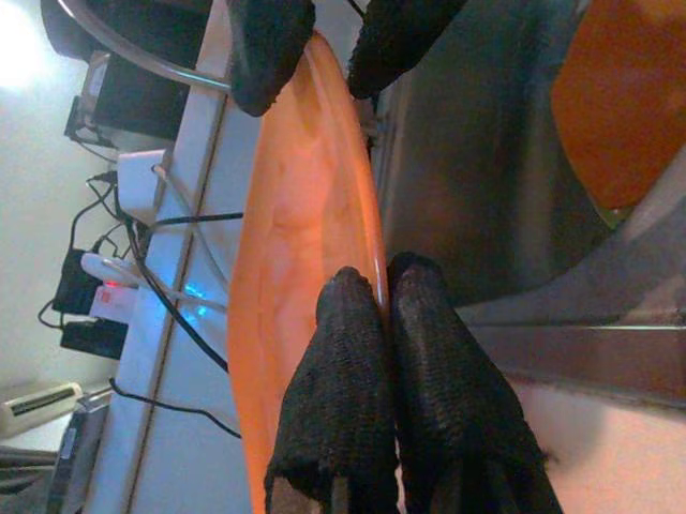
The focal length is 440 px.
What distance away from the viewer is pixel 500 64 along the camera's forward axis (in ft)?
1.617

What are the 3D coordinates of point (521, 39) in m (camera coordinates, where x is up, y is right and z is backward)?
(0.265, 0.207, -0.497)

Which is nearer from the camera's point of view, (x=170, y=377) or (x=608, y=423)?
(x=608, y=423)

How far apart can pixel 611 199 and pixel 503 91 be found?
23.4cm

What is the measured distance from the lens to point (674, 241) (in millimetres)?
115

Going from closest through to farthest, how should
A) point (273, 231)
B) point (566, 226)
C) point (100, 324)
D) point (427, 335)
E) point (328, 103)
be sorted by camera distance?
point (427, 335) → point (328, 103) → point (273, 231) → point (566, 226) → point (100, 324)

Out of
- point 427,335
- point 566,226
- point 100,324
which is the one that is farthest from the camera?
point 100,324

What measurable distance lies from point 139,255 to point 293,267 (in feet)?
1.153

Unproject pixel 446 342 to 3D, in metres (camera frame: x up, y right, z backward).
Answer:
(-0.012, 0.016, -0.069)

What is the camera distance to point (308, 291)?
184mm

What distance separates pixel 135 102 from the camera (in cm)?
57.3

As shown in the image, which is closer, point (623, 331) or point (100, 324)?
point (623, 331)

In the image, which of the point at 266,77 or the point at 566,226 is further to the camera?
the point at 566,226

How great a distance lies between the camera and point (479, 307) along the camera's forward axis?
0.214 meters

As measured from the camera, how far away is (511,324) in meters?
0.183

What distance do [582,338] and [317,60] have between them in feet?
0.397

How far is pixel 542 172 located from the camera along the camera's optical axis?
45.4cm

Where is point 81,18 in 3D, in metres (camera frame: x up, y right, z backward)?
(0.228, -0.242, -0.392)

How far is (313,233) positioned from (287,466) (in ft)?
0.403

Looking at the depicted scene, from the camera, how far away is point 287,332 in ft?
0.673

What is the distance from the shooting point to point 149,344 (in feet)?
1.483

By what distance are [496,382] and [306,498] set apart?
0.032 metres

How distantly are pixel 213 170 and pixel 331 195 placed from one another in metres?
0.398
